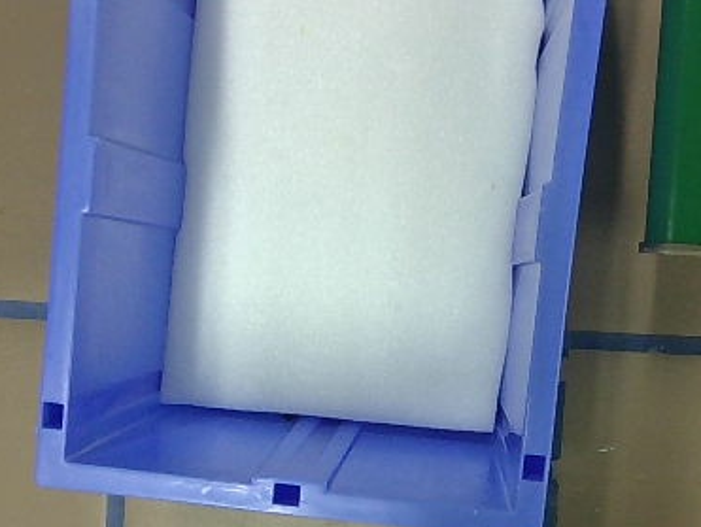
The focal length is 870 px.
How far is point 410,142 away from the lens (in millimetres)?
433

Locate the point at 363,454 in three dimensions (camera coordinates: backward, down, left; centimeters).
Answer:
(-39.1, 8.6, -0.6)

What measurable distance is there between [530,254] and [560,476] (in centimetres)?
14.8

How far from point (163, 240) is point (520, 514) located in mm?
215

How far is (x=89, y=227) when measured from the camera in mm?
356

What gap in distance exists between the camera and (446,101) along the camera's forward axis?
0.43 metres

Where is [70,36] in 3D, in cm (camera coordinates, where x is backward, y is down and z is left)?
(-35.0, -8.6, 10.6)

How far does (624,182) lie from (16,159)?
12.80 inches

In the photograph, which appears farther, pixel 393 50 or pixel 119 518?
pixel 119 518

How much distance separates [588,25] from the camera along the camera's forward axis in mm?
324

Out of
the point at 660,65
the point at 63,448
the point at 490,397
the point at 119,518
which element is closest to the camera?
the point at 63,448

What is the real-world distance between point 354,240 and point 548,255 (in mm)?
132

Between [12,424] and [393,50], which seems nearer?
[393,50]

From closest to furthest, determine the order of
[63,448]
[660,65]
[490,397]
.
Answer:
[63,448]
[660,65]
[490,397]

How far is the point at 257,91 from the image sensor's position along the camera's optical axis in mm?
442

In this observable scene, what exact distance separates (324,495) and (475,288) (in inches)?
5.66

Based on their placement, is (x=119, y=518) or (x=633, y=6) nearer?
(x=633, y=6)

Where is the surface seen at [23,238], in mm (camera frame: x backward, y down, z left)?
(-493, -13, 176)

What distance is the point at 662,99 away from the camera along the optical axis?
0.39 meters

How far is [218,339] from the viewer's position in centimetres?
44.2

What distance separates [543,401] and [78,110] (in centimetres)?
21.0

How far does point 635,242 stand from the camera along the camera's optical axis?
0.45 meters

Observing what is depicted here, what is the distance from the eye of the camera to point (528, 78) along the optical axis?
1.399ft
